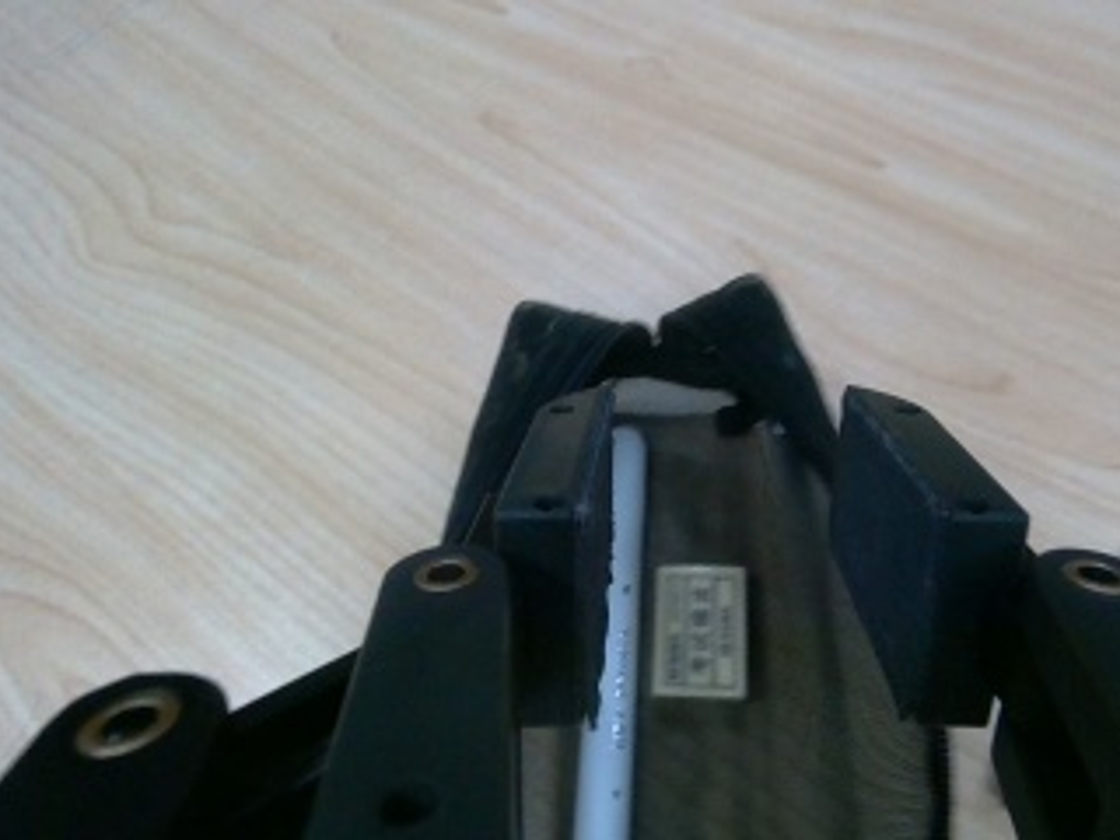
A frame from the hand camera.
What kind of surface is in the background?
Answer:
A light wood-grain surface
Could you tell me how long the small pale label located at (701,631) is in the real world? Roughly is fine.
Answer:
34 millimeters
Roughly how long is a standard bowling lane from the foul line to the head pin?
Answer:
It is about 18 metres, or 60 feet, long.
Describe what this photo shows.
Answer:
A black robotic gripper with two open jaws reaches in from the bottom of the picture. Between the jaws is an open dark case or pouch with a brownish-grey lining, holding a slim white pen-like stick and bearing a small pale label. It all sits above a light surface with a wood-grain pattern.
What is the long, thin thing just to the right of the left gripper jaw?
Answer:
It is a slim white stick with a rounded end and some printing on it, much like a pen.
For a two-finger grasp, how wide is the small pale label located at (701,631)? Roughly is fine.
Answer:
24 millimeters
